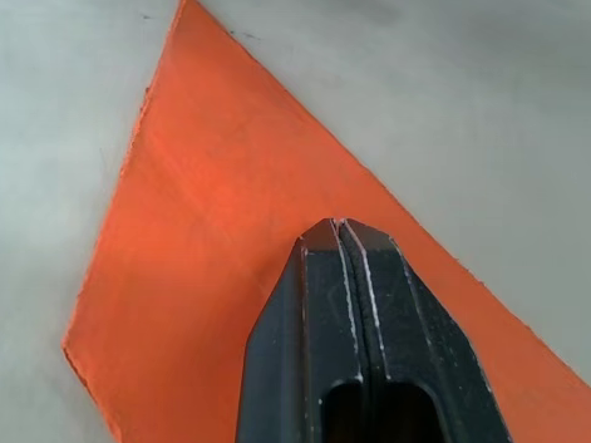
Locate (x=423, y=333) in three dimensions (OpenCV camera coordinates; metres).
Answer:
(0.017, 0.014, 0.064)

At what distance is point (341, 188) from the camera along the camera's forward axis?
11.3cm

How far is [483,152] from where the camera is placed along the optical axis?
128mm

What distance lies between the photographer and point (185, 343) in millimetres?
88

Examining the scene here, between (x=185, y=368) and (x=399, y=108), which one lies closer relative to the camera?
(x=185, y=368)

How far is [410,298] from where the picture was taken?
0.068 metres

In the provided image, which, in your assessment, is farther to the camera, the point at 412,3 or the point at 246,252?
the point at 412,3

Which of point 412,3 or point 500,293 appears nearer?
point 500,293

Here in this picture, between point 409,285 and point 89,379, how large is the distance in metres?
0.055

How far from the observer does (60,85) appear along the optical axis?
0.110 m

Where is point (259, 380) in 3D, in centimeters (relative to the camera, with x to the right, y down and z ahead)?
(-0.4, 1.9, 6.0)

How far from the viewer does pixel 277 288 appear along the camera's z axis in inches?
2.89

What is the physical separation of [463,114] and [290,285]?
8.6 cm

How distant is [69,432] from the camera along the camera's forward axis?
0.080 meters

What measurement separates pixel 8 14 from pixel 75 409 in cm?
9.6

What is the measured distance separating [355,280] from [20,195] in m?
0.068

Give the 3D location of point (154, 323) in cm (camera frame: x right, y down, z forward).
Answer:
(-2.5, 1.8, 8.9)

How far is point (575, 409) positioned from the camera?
10.0 centimetres

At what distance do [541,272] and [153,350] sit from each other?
0.087 metres

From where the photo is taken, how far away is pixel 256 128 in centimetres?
11.5
